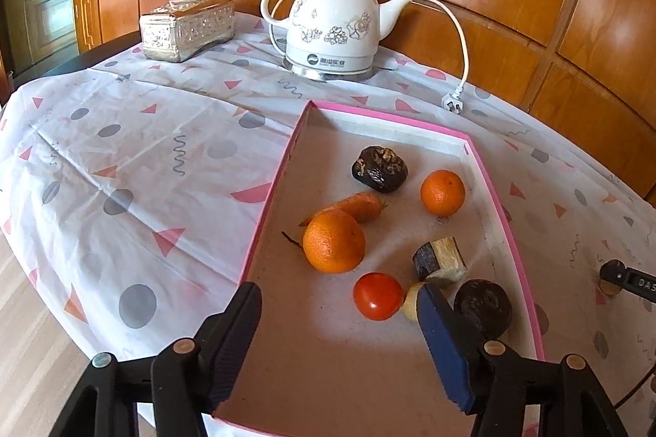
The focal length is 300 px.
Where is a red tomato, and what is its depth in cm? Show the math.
Pixel: (379, 295)
Edge pixels: (360, 312), (394, 278)
Size in the image = √((394 - 360)² + (312 - 278)²) = 48 px
True size ≈ 2.8 cm
Distance = focal length · true size / size in the image = 300 · 2.8 / 48 = 17.5 cm
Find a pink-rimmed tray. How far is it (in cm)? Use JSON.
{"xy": [325, 375], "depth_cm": 15.0}
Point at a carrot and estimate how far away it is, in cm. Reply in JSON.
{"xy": [363, 205], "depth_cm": 22.1}
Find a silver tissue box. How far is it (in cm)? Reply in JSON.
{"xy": [176, 30], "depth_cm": 39.0}
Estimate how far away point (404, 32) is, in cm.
47.8
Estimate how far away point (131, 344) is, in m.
0.14
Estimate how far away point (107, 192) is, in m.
0.21
